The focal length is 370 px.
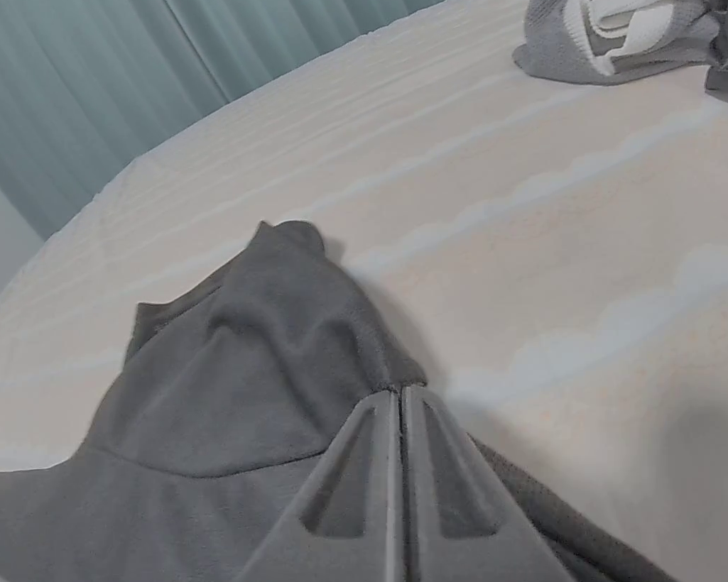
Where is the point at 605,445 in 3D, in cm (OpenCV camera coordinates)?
(5.8, 4.1, 8.1)

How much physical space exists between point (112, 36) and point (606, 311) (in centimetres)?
180.8

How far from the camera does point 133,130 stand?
142.3 centimetres

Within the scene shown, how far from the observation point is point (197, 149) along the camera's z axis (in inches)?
25.34

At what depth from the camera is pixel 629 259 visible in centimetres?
10.6

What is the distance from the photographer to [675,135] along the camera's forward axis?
0.409ft

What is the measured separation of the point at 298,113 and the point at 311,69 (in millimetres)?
411

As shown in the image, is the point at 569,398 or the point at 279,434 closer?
the point at 569,398

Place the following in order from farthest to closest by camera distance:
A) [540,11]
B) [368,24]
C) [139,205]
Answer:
[368,24], [139,205], [540,11]

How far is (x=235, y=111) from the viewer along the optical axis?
819mm

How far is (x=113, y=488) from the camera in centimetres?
13.3

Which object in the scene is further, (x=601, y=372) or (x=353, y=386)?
(x=353, y=386)

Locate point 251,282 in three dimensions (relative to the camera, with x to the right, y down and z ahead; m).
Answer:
(-0.047, -0.003, 0.152)

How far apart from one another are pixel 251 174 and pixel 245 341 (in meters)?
0.26

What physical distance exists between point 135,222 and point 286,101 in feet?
1.04

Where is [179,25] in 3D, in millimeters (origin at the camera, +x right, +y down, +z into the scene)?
(-738, -964, 1090)

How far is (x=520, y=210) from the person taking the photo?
14.6 centimetres

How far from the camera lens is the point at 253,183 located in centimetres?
33.0

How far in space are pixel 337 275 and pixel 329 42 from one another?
1338 millimetres

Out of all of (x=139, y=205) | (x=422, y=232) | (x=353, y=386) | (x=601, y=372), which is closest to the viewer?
(x=601, y=372)

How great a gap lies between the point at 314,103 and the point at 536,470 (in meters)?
0.50

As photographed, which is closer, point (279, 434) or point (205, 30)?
point (279, 434)

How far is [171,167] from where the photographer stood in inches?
25.23
